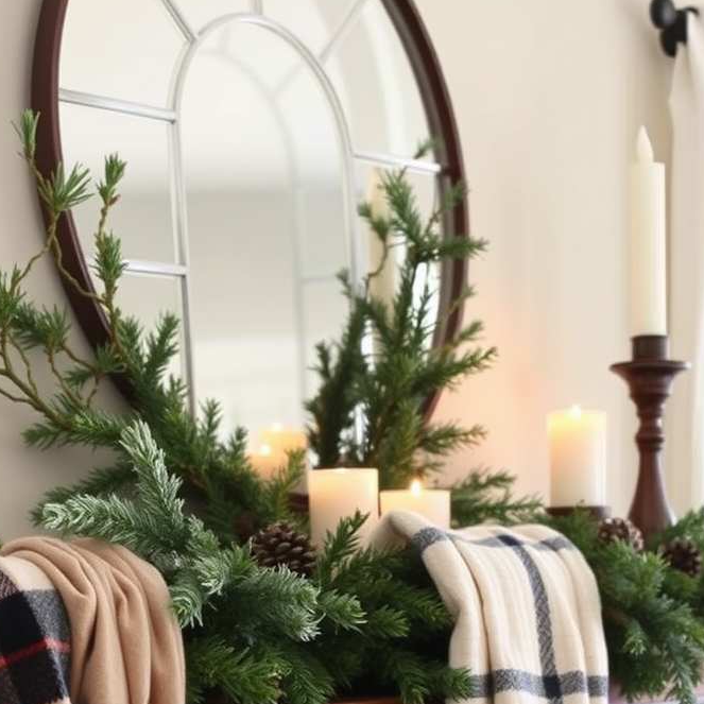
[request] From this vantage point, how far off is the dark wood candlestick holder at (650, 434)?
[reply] Approx. 2.86 m.
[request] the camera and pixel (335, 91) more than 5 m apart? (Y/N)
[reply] N.
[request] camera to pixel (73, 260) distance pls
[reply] Approx. 2.45 m.
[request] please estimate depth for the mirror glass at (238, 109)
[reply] Approx. 2.62 m.
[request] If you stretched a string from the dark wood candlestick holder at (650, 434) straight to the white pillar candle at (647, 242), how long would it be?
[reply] Approx. 0.23 m.
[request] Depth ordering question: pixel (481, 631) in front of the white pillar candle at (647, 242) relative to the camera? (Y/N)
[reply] Y.
